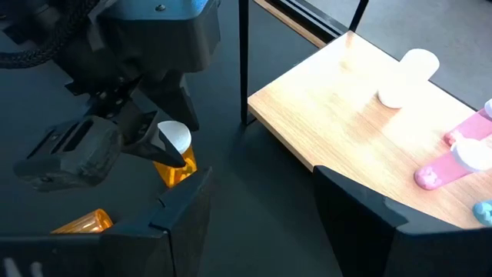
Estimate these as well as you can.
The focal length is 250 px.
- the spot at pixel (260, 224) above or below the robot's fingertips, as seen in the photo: Below
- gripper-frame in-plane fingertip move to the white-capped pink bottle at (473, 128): Right 21.0 cm / down 2.0 cm
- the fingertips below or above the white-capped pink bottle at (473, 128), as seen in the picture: Below
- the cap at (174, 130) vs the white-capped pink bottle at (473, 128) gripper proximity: The cap
